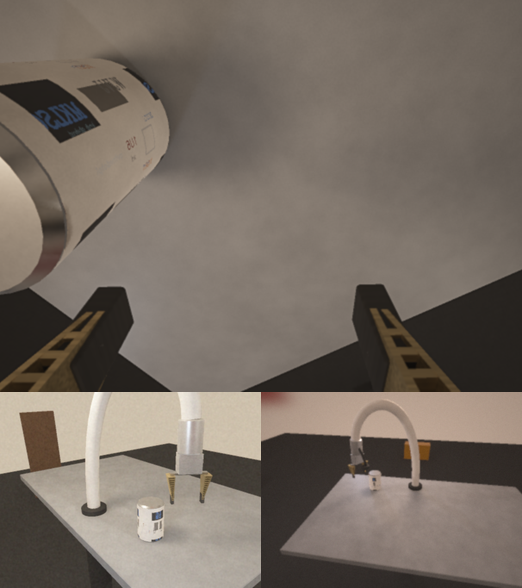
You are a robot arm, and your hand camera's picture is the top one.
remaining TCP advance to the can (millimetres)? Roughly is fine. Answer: 21 mm
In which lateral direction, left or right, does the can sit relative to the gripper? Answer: Left
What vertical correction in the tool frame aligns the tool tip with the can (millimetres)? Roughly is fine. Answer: Up by 42 mm
